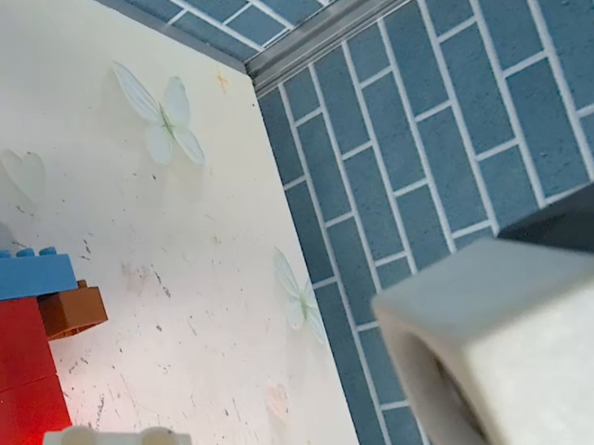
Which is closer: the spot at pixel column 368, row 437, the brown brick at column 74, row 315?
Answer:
The brown brick at column 74, row 315.
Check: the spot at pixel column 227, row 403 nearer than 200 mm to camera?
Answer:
No.
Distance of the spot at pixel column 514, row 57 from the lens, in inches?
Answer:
26.4 in.
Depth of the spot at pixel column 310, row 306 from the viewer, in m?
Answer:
0.634 m.
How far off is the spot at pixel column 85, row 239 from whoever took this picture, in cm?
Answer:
33.8 cm.
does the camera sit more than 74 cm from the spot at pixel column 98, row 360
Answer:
No.
